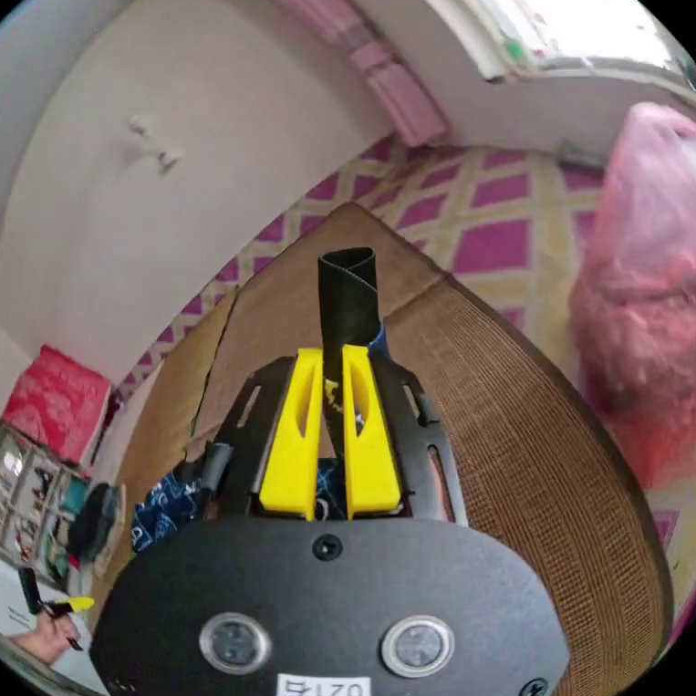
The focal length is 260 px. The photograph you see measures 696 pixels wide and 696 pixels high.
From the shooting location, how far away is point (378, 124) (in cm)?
109.2

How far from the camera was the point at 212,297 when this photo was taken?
1534 millimetres

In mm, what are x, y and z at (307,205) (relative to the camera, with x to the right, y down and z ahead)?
(-218, -791, 1312)

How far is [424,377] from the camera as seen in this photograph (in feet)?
1.295

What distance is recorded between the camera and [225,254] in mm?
1361

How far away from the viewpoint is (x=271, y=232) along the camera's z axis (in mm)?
1363

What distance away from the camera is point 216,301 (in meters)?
1.550

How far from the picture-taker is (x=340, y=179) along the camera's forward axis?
4.109 feet

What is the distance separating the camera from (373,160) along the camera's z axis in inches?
47.81

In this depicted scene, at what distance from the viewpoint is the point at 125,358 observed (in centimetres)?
168.1

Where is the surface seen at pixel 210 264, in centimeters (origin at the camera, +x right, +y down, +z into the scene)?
(-82.4, -50.6, 138.3)
